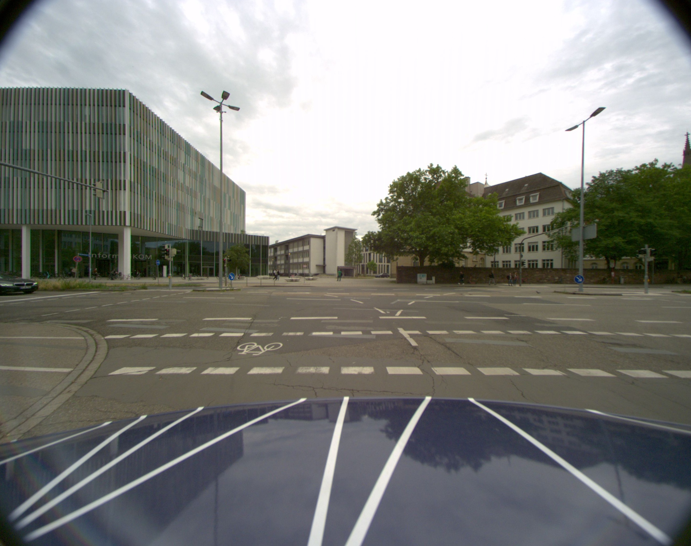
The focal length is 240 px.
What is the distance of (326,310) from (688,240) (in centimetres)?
5364

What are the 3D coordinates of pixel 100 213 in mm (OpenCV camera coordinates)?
(-36464, -9112, 35837)

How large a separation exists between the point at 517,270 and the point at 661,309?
26.6 metres

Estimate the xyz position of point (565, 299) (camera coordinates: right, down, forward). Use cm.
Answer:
(1183, 128, 1312)

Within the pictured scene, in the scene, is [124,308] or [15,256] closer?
[124,308]

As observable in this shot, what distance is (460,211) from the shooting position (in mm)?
29978

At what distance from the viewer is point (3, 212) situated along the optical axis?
35.2 metres

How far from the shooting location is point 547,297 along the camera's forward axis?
46.7 feet

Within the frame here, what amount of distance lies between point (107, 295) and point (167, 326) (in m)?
13.4

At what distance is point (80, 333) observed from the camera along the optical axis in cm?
671

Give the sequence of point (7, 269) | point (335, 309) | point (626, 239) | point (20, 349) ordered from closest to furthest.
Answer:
point (20, 349), point (335, 309), point (626, 239), point (7, 269)

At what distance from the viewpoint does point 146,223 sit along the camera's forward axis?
39.1 meters

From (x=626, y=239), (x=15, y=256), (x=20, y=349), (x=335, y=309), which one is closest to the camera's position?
(x=20, y=349)

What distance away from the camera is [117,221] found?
35694 millimetres

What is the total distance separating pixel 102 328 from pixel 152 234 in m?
46.4

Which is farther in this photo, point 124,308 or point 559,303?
point 559,303

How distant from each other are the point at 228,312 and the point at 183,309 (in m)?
2.40

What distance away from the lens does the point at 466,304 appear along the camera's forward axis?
11.3 m

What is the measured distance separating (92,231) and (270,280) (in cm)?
3263

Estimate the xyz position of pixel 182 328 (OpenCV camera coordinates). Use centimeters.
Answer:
(-487, 155, 718)

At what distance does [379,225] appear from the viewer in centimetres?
3838

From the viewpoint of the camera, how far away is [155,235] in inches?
1769

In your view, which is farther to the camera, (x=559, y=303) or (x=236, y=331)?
(x=559, y=303)
